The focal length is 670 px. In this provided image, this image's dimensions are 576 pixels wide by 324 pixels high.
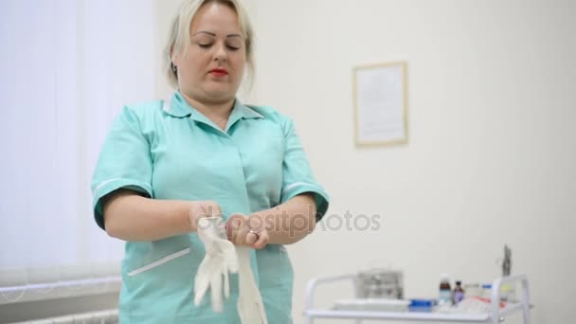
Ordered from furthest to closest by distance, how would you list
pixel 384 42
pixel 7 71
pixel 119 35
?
pixel 384 42 → pixel 119 35 → pixel 7 71

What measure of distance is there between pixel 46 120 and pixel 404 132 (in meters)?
1.43

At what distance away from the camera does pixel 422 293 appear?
2.72 metres

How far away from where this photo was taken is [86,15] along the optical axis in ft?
7.27

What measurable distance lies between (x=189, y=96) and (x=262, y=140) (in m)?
0.15

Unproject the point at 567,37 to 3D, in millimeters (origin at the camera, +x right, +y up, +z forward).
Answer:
(1043, 466, 2492)

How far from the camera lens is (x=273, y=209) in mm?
1049

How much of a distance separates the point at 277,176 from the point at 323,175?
1856mm

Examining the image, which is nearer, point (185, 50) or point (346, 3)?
point (185, 50)

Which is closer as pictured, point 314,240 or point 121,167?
point 121,167

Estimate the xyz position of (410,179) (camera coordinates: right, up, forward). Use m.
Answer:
(0.51, -0.07, 2.77)

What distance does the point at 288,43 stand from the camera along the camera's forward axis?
3092 millimetres

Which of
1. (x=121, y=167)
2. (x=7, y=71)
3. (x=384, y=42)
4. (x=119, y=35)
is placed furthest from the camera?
(x=384, y=42)

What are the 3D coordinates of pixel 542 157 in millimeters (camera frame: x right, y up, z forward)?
(962, 16, 2521)

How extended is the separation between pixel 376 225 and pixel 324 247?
0.29 metres

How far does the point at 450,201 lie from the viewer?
8.80ft

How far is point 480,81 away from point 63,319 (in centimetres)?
177

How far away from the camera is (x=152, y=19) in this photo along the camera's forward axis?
249 cm

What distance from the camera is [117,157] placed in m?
1.03

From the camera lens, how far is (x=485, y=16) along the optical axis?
2.65 meters

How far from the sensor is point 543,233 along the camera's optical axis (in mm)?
2504

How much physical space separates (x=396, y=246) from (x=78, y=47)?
4.86 feet

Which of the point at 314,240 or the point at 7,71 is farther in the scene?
the point at 314,240
